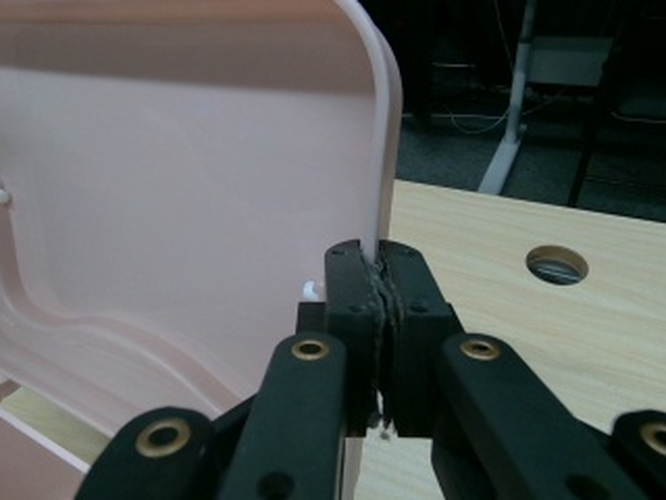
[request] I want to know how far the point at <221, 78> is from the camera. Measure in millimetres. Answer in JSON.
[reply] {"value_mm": 158}
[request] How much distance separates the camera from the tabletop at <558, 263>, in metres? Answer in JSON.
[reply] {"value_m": 0.411}
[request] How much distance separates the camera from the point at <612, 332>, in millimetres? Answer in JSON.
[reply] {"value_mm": 337}
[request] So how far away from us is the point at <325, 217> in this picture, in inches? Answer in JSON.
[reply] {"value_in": 5.8}
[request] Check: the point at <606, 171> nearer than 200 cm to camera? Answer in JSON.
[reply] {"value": true}
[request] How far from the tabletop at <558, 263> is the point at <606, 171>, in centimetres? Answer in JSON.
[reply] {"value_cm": 139.4}
